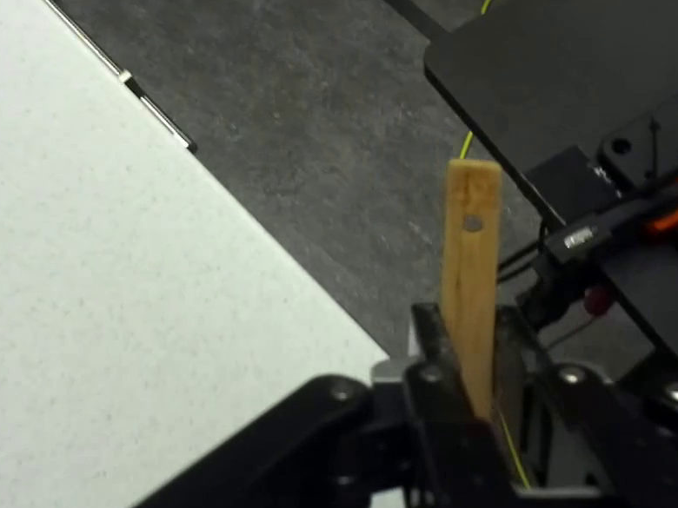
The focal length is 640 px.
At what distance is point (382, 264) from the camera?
1.400 metres

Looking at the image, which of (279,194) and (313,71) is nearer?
(279,194)

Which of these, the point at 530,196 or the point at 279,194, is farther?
the point at 279,194

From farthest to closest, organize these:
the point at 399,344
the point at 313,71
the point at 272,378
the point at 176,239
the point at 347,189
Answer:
1. the point at 313,71
2. the point at 347,189
3. the point at 399,344
4. the point at 176,239
5. the point at 272,378

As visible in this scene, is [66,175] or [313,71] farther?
[313,71]

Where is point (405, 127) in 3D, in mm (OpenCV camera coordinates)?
(160, -305, 1536)

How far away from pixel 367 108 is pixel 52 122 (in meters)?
1.183

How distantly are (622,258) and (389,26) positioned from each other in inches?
56.12

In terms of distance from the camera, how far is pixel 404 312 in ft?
4.430

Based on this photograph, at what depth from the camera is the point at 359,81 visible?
1616mm

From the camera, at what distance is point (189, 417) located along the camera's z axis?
1.156 feet

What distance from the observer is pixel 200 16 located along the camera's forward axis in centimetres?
178.1

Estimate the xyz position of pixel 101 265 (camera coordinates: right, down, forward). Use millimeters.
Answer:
(-149, 7, 401)

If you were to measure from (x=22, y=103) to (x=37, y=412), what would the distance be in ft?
0.763

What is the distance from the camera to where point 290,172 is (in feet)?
5.041

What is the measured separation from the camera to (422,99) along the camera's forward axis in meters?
1.564

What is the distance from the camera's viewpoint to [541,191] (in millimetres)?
415

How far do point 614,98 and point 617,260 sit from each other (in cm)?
12.2

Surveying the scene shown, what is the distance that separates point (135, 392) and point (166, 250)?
0.089 meters

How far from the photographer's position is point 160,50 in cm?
175.3

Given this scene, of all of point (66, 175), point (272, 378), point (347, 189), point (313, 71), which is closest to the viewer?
point (272, 378)

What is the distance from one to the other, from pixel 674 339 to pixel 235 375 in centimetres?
25.2

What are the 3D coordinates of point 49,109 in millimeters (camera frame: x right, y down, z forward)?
(-208, -104, 462)
